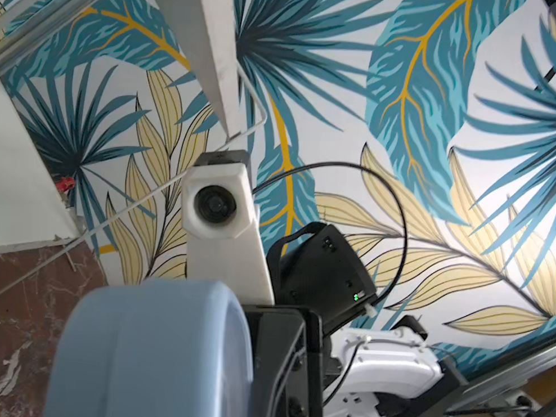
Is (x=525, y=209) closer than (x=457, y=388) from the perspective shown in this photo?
No

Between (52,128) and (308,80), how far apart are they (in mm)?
543

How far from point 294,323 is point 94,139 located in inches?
28.15

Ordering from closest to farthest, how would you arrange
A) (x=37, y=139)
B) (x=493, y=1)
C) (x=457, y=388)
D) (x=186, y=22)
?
(x=186, y=22), (x=457, y=388), (x=37, y=139), (x=493, y=1)

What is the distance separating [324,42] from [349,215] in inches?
12.45

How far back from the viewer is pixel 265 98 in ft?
2.56

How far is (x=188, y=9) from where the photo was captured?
137mm

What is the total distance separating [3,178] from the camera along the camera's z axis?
0.24 meters

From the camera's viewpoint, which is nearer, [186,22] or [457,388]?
[186,22]

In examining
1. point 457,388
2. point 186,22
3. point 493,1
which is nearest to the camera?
point 186,22

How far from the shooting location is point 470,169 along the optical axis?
81.2 cm

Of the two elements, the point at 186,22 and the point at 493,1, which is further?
the point at 493,1

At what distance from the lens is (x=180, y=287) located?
0.283 feet

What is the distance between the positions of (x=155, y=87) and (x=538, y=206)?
0.76m

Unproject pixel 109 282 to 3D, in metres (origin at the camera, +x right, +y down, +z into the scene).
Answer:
(-0.364, 0.149, 0.753)

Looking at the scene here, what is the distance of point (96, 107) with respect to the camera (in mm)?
752

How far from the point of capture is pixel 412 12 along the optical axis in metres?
0.80

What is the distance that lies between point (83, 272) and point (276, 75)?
516 mm

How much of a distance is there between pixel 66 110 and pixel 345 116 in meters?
0.57

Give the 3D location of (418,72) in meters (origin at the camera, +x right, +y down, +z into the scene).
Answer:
(0.246, -0.234, 0.802)

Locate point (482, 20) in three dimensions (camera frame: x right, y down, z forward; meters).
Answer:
(0.352, -0.315, 0.813)

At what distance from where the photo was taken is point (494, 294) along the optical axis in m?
0.82

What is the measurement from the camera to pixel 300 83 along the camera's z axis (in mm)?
786
